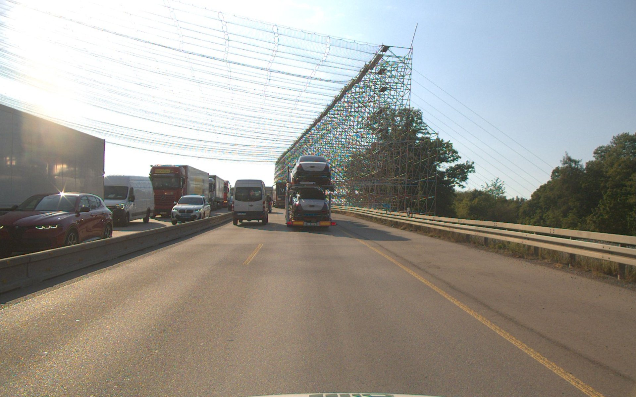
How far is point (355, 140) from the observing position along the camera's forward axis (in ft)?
233

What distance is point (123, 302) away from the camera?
25.9ft

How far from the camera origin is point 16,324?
6.49 m

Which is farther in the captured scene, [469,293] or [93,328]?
[469,293]

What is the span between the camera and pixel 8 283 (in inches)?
331

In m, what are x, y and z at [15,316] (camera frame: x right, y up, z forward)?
(-4.02, -1.51, 6.98)

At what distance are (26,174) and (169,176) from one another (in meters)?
23.6

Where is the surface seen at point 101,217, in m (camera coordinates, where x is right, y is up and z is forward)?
(-6.45, -0.63, 15.57)

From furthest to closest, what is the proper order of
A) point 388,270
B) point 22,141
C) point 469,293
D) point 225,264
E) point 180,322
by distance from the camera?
point 22,141 → point 225,264 → point 388,270 → point 469,293 → point 180,322

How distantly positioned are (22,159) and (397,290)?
13.2 m

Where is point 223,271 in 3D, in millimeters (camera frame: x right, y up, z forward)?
(-2109, -1541, 11338)

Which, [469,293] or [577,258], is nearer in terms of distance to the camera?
[469,293]

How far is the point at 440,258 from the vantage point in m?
14.3

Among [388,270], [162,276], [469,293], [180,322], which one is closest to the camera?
[180,322]

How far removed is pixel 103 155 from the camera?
78.4 feet

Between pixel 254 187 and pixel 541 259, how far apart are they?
1957cm

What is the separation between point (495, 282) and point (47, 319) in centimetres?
760

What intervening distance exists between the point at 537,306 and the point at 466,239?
1363 cm

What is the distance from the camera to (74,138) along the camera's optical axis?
67.6ft

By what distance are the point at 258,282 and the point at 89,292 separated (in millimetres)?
2841

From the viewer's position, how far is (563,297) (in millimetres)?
8629

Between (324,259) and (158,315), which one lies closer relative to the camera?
(158,315)

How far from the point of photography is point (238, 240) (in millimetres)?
20201
